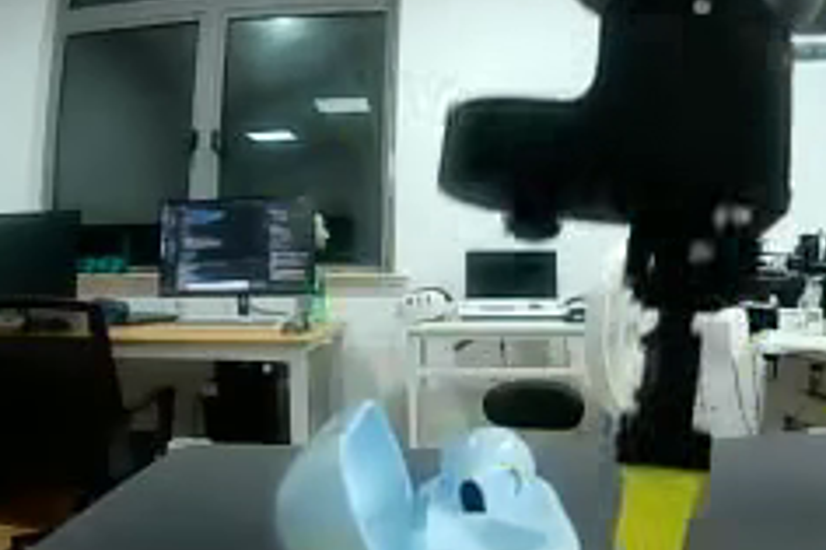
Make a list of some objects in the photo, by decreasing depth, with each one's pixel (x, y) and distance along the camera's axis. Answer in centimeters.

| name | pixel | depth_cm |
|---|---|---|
| laptop | [498, 282] | 249.5 |
| computer monitor | [243, 250] | 228.1 |
| black office chair | [519, 404] | 199.9 |

